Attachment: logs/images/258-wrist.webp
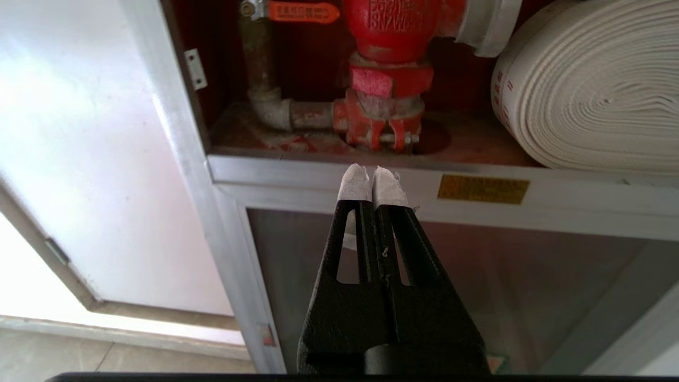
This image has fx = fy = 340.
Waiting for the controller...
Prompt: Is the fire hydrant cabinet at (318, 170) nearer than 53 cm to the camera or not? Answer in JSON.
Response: {"result": true}

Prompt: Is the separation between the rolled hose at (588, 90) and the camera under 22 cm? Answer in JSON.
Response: {"result": false}

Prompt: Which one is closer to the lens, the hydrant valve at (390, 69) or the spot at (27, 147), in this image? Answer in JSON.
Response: {"result": "hydrant valve at (390, 69)"}

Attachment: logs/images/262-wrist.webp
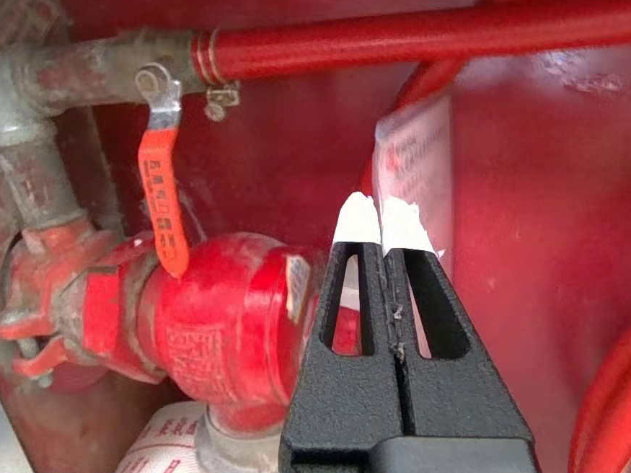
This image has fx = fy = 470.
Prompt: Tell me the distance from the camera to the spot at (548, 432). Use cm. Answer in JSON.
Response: {"result_cm": 33.3}

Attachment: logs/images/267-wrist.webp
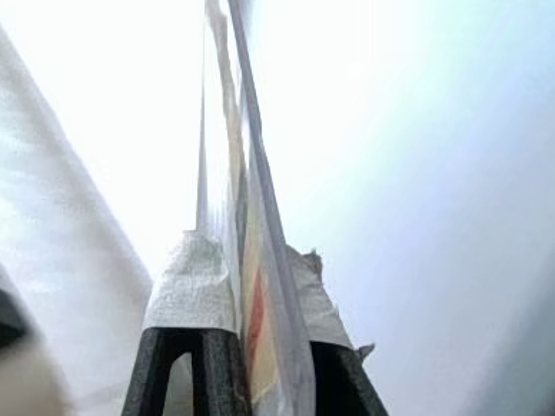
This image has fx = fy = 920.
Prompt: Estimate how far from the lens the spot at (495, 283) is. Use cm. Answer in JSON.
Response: {"result_cm": 85.0}

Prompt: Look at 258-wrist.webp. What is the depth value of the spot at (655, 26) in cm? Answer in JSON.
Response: {"result_cm": 29.5}

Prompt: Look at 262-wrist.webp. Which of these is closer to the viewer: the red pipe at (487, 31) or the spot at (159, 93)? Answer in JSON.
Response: {"result": "red pipe at (487, 31)"}

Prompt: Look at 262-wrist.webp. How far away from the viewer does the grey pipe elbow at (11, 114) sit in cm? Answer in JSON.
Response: {"result_cm": 27.4}

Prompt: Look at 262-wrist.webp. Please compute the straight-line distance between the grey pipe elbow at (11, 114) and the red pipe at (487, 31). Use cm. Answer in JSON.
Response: {"result_cm": 26.2}

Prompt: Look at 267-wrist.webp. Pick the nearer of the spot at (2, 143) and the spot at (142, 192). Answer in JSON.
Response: {"result": "spot at (142, 192)"}

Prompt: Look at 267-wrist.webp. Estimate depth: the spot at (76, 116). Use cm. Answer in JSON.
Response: {"result_cm": 185.0}

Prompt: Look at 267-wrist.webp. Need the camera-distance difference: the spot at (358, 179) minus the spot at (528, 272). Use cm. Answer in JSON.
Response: {"result_cm": 20.3}

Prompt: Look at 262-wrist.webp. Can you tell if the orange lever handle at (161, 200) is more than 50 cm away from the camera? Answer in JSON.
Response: {"result": false}

